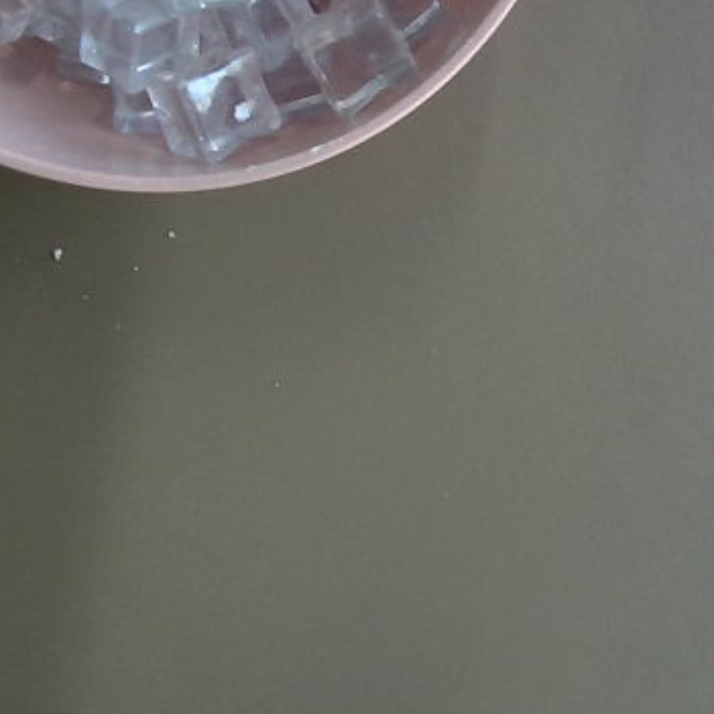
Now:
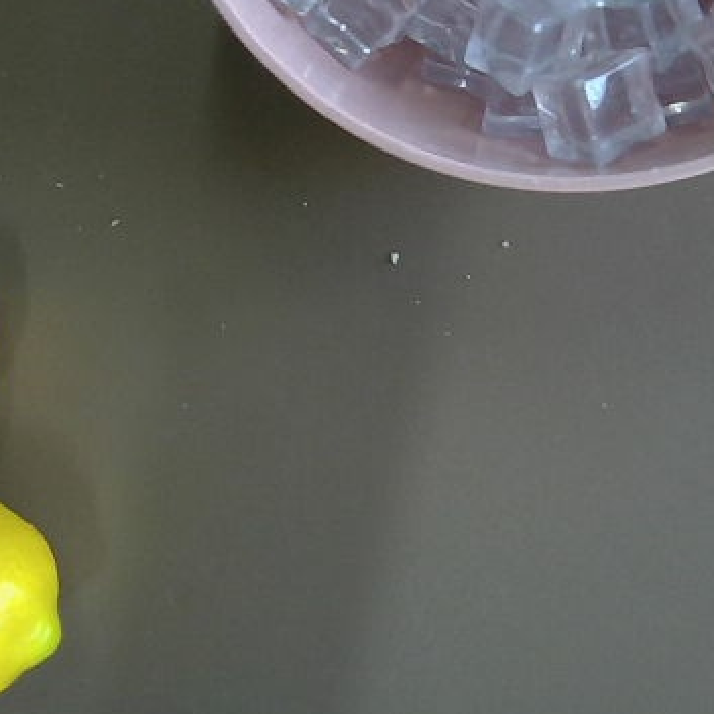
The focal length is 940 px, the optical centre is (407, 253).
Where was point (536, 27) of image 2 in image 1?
[137, 29]
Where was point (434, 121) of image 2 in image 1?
[63, 118]
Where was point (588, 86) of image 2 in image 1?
[192, 87]
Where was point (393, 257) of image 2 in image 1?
[56, 253]
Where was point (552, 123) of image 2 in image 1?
[170, 121]
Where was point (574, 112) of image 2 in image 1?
[183, 113]
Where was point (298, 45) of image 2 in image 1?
out of view
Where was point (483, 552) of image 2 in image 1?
[169, 537]
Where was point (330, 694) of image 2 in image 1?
[22, 696]
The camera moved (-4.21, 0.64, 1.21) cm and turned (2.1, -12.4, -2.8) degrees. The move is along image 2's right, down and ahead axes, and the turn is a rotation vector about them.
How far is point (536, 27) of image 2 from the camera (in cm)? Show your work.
In image 1: (137, 29)
Lens distortion: small
With the camera's turn undone = (137, 29) rotated by (-2.1, 12.4, 2.8) degrees = (358, 65)
Shift in x = 358 − 536 = -178 px
Pixels from centre = 358 − 407 = -49 px
Depth = (focal length × move right − pixels from centre × move ahead) ÷ shift = (940 × (-4.21) − (-49) × 1.21) ÷ (-178) = (-3957.4 − (-59.29)) ÷ (-178) = -3898.11 ÷ (-178) = 21.9 cm
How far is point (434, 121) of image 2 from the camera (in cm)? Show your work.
In image 1: (63, 118)
Lens distortion: small
With the camera's turn undone = (63, 118) rotated by (-2.1, 12.4, 2.8) degrees = (287, 148)
Shift in x = 287 − 434 = -147 px
Pixels from centre = 287 − 407 = -120 px
Depth = (focal length × move right − pixels from centre × move ahead) ÷ shift = (940 × (-4.21) − (-120) × 1.21) ÷ (-147) = (-3957.4 − (-145.2)) ÷ (-147) = -3812.2 ÷ (-147) = 25.9 cm
